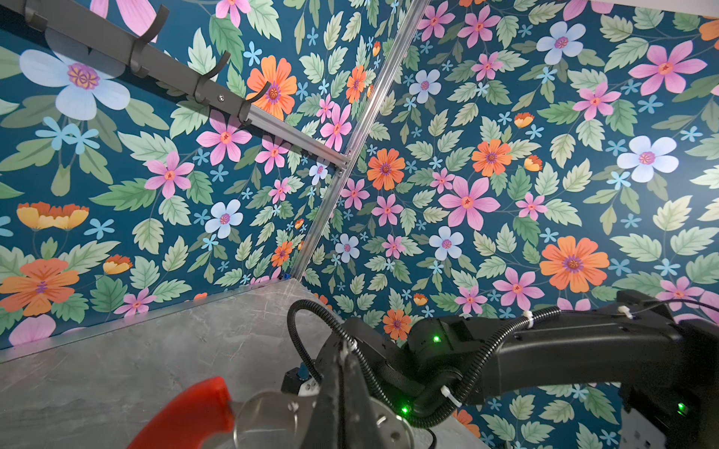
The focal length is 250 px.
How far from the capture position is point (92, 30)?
24.9cm

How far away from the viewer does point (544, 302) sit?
59.9 cm

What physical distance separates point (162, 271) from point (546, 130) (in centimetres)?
88.3

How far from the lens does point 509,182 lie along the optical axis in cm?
62.8

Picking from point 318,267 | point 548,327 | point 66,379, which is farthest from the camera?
point 318,267

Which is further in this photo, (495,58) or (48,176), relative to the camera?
(495,58)

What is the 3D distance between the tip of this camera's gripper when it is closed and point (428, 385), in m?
0.200

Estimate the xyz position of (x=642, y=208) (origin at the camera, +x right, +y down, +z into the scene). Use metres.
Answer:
(0.617, -0.037, 0.519)

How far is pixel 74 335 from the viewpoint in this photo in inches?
15.18

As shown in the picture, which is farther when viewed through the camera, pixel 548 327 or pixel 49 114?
pixel 49 114

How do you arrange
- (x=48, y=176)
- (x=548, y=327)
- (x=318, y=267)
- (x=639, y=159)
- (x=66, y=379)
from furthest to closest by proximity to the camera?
(x=318, y=267) > (x=639, y=159) > (x=66, y=379) > (x=48, y=176) > (x=548, y=327)

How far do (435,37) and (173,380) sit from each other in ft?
3.120

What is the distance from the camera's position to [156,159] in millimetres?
388

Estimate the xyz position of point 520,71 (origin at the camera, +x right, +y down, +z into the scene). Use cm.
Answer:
(43.3, -35.9, 61.8)

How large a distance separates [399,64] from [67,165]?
0.772 meters

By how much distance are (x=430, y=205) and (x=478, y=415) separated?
0.542 m

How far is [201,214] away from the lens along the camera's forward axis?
49.5cm

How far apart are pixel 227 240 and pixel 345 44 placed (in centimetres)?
50.0

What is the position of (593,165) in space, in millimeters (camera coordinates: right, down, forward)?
(551, -128, 554)

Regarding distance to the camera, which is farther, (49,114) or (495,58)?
(495,58)

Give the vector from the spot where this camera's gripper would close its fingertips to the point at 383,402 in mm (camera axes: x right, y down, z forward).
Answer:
(38, 104, 143)

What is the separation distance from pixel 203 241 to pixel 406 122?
61.6 cm

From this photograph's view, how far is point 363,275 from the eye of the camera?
80.7 centimetres

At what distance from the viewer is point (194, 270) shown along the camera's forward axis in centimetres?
54.3

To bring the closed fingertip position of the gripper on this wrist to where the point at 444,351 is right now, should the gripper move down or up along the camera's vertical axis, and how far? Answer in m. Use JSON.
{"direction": "down", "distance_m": 0.068}

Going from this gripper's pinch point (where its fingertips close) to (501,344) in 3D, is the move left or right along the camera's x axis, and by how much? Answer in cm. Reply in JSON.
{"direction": "right", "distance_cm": 15.5}

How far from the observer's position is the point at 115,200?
14.58 inches
